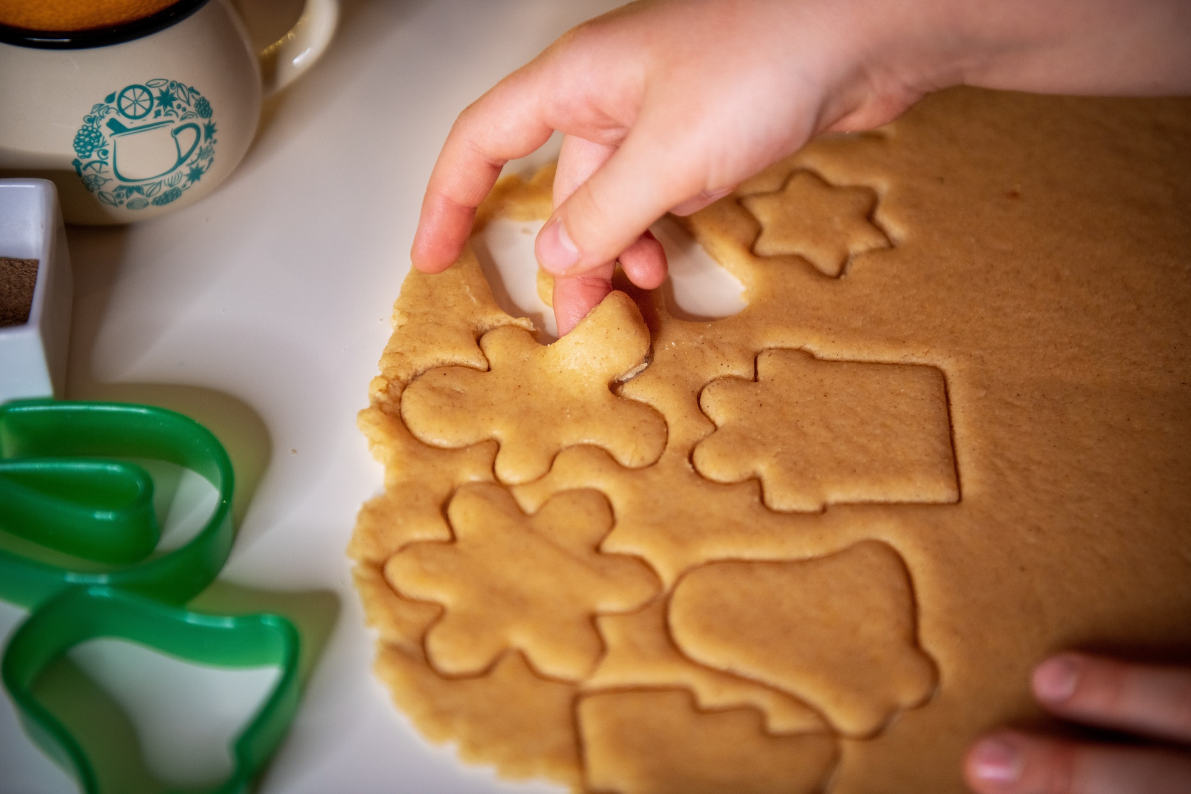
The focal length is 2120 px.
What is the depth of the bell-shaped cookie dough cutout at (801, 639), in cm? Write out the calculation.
Endpoints: (670, 632), (915, 632)
True size ≈ 5.1 cm
Apparent size = 915 - 670 = 245 px
Distance from the camera = focal length × true size / apparent size = 2120 × 5.1 / 245 = 44.1 cm
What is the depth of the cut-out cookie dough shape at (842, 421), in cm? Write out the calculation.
Endpoints: (693, 452), (953, 452)
True size ≈ 5.8 cm
Apparent size = 953 - 693 = 260 px
Distance from the camera = focal length × true size / apparent size = 2120 × 5.8 / 260 = 47.3 cm
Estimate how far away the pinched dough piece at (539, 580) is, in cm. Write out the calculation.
Endpoints: (387, 580), (659, 580)
True size ≈ 5.7 cm
Apparent size = 659 - 387 = 272 px
Distance from the camera = focal length × true size / apparent size = 2120 × 5.7 / 272 = 44.4 cm
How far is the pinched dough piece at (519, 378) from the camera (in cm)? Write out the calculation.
Endpoints: (401, 398), (648, 353)
True size ≈ 5.6 cm
Apparent size = √((648 - 401)² + (398 - 353)²) = 251 px
Distance from the camera = focal length × true size / apparent size = 2120 × 5.6 / 251 = 47.3 cm
